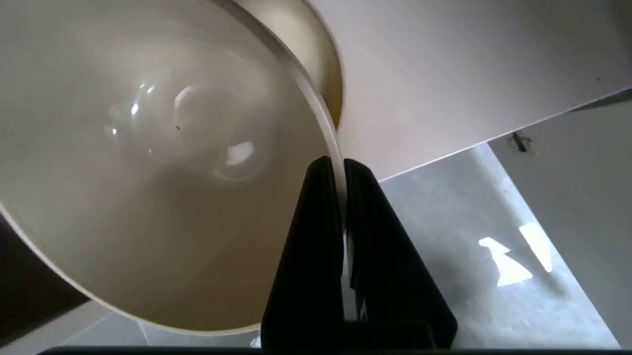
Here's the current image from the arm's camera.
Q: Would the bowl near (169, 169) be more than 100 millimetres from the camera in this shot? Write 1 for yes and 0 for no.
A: 1
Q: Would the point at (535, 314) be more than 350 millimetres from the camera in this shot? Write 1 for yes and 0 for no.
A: 1
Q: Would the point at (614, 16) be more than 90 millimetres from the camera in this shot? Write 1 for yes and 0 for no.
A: 1
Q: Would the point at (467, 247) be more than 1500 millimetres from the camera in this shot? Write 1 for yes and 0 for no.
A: 0
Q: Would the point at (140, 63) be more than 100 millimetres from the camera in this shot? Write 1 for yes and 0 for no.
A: 1
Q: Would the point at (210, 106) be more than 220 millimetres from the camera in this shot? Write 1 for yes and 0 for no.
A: 0
